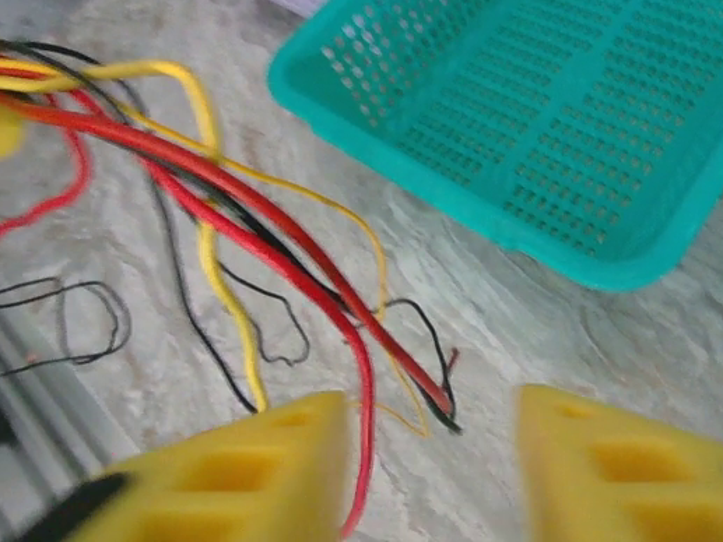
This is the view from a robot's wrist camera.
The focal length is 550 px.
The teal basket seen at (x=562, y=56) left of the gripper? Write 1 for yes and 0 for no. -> 0
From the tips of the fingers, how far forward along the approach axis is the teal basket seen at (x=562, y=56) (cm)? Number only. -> 36.6
